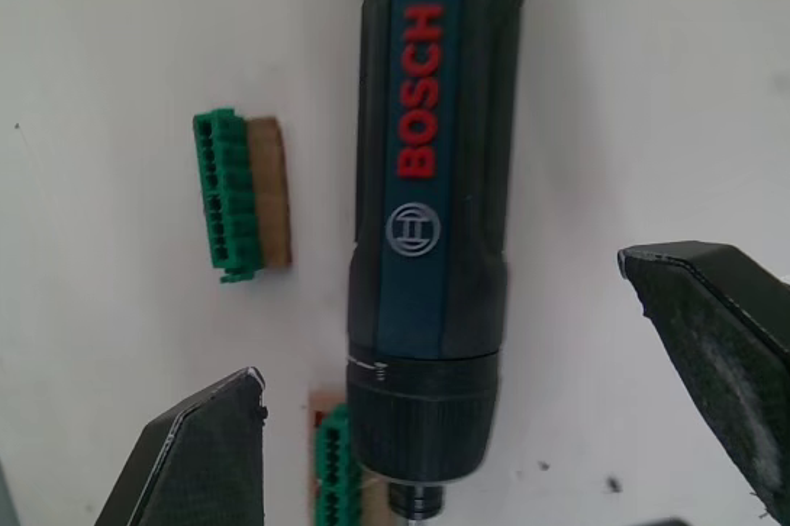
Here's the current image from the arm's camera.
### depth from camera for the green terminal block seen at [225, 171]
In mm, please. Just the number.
139

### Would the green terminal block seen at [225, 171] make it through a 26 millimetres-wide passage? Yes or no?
yes

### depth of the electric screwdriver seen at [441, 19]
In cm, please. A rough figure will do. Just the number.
11

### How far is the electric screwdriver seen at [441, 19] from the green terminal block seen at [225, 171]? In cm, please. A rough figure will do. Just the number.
6

